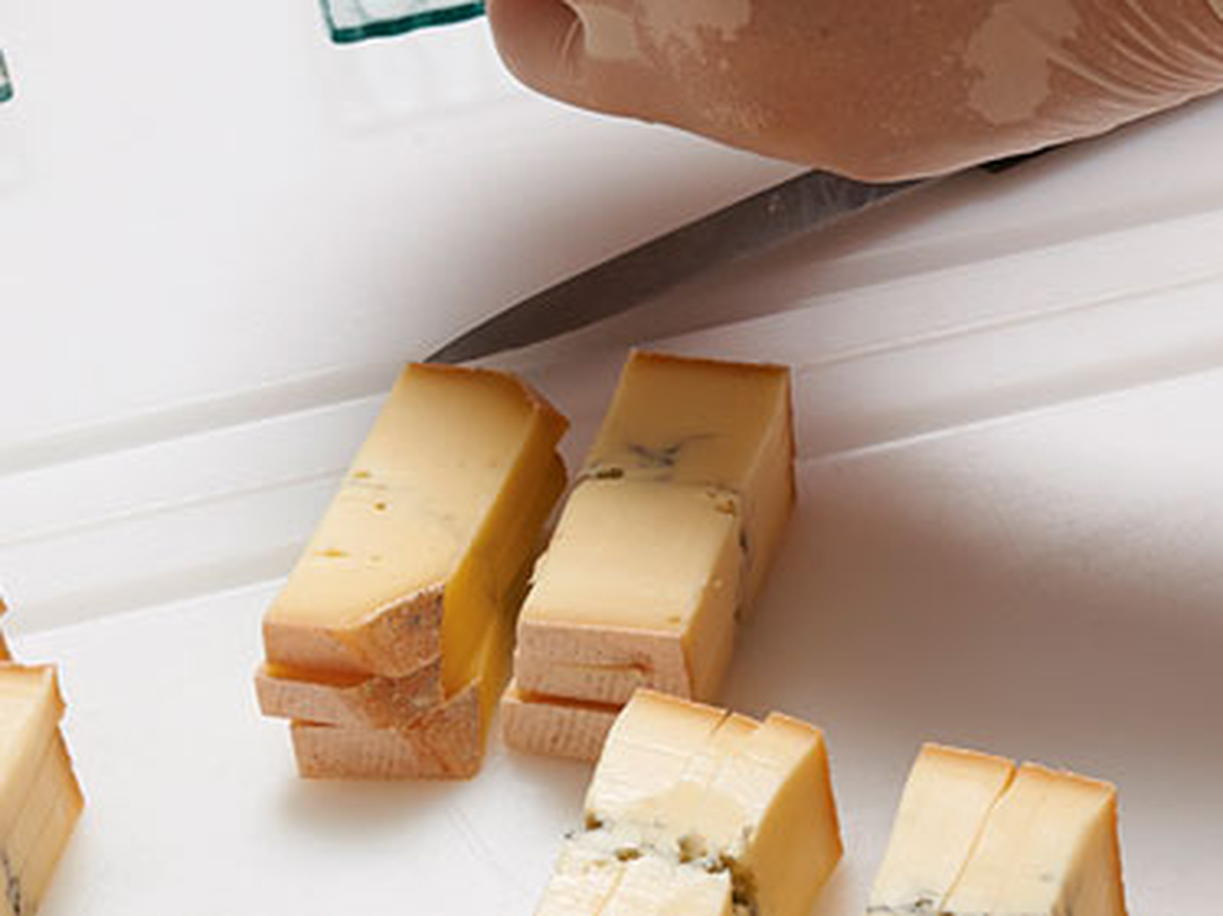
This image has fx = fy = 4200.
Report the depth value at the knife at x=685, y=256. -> About 715 mm
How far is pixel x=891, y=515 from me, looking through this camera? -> About 680 mm
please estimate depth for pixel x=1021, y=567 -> About 671 mm
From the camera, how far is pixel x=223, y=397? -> About 705 mm
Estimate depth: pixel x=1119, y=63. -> About 675 mm
